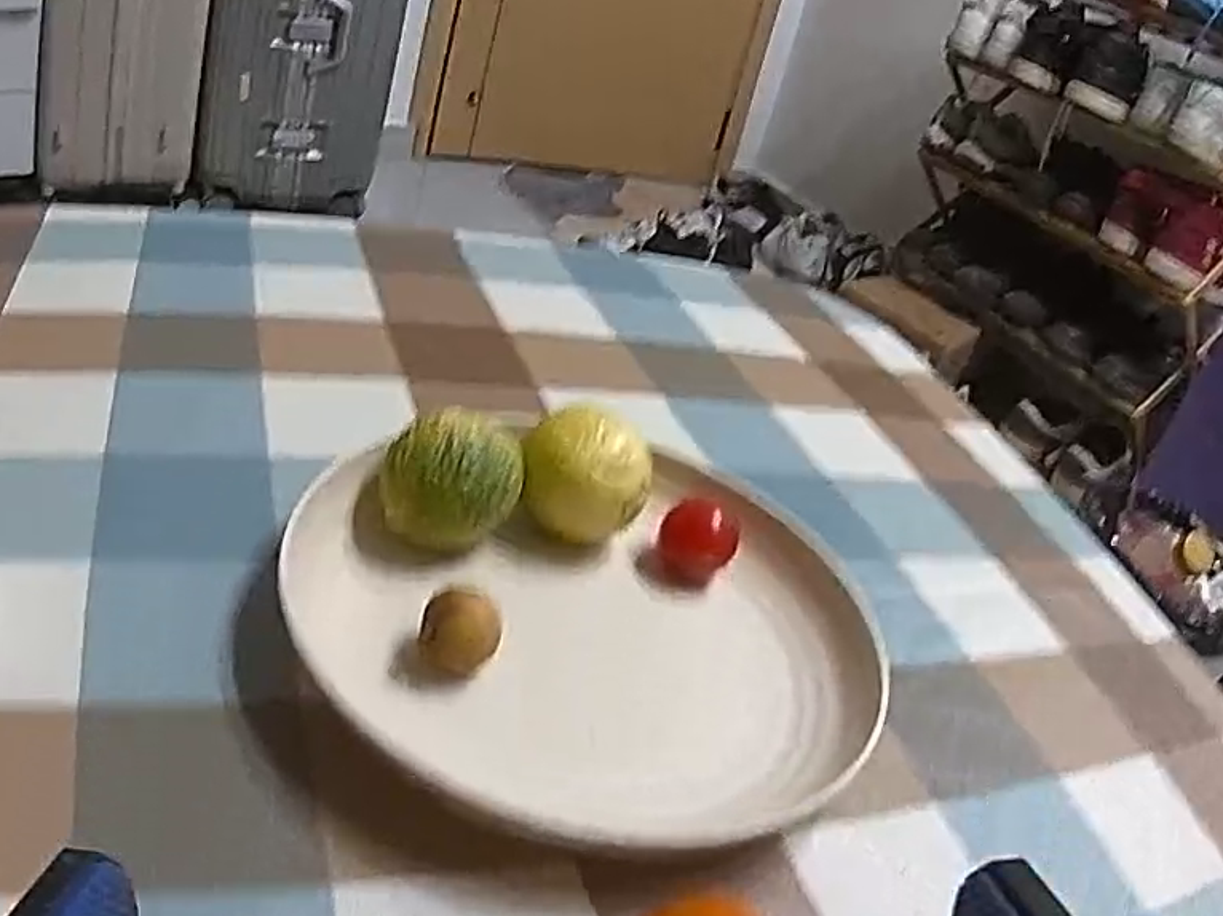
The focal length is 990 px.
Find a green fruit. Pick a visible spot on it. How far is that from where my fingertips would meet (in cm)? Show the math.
Where the fingertips would meet: at (541, 832), depth: about 13.1 cm
Green fruit: at (454, 482), depth: about 32.1 cm
Ahead = object depth - fingertip depth = 32.1 - 13.1 = 19.0 cm
Right of the fingertips: about -2.9 cm
Down from the fingertips: about -6.5 cm
Distance = sqrt(ahead^2 + right^2 + down^2) = sqrt(19.0^2 + (-2.9)^2 + (-6.5)^2) = 20.3 cm
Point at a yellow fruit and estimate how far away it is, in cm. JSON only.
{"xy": [586, 474], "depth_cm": 34.0}
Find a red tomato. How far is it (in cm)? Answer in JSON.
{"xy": [698, 538], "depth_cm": 35.2}
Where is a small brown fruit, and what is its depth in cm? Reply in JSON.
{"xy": [462, 631], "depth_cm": 28.6}
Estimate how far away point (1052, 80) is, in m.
1.42
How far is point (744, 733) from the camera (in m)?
0.31
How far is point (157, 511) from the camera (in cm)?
33.4
